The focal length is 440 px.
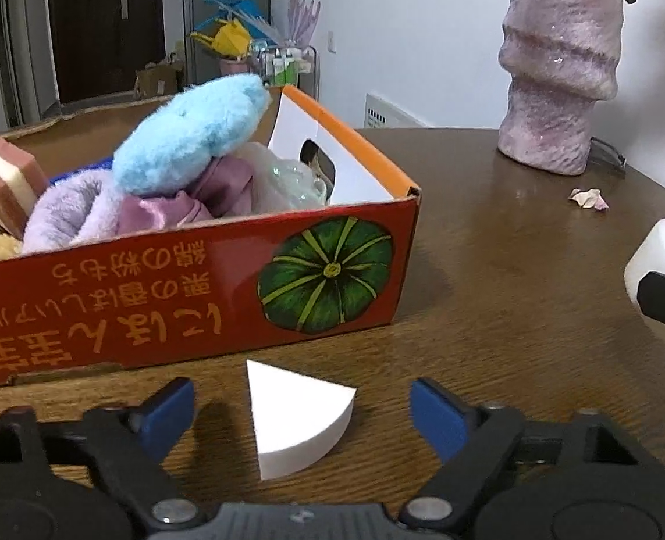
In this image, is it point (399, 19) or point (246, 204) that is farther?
point (399, 19)

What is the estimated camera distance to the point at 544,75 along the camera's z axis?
1.193 ft

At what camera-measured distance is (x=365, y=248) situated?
18.0 centimetres

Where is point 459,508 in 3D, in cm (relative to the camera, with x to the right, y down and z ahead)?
(2.1, 3.8, 6.1)

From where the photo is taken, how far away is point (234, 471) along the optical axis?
0.146 m

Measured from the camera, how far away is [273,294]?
0.178 meters

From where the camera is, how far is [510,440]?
83 millimetres

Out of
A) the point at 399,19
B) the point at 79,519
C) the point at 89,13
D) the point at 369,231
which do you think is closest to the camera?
the point at 79,519

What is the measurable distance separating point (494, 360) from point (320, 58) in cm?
182.7

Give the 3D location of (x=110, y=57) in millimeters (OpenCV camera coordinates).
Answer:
(-2240, -2204, 3660)

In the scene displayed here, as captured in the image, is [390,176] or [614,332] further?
[614,332]

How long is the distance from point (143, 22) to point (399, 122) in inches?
150.12

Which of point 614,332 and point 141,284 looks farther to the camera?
point 614,332

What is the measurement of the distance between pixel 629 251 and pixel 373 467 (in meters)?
0.288

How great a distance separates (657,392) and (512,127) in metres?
0.335

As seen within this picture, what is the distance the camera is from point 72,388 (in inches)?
6.49

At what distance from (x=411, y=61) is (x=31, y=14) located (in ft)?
12.313

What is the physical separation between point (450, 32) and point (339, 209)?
0.935m

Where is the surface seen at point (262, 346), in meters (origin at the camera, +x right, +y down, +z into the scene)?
(-0.032, 0.035, 0.195)

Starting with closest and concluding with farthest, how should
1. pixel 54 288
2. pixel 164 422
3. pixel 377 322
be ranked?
1. pixel 164 422
2. pixel 54 288
3. pixel 377 322

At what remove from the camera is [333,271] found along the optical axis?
181mm

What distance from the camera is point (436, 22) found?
924 millimetres

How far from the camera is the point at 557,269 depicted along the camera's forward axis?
26.9 cm
